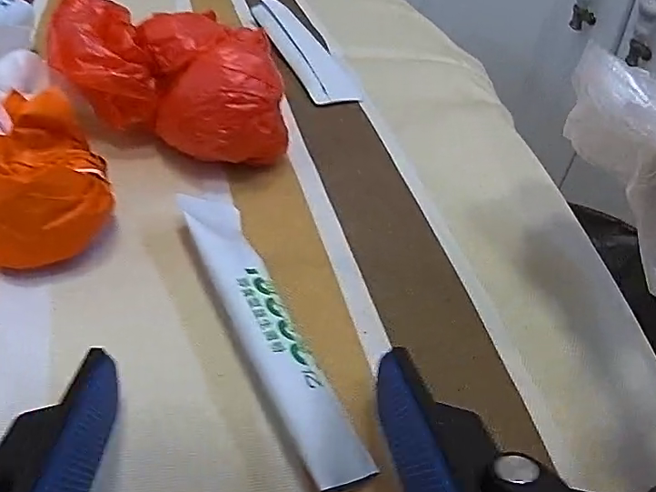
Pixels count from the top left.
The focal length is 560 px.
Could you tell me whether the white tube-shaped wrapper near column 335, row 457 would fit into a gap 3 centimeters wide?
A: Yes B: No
A

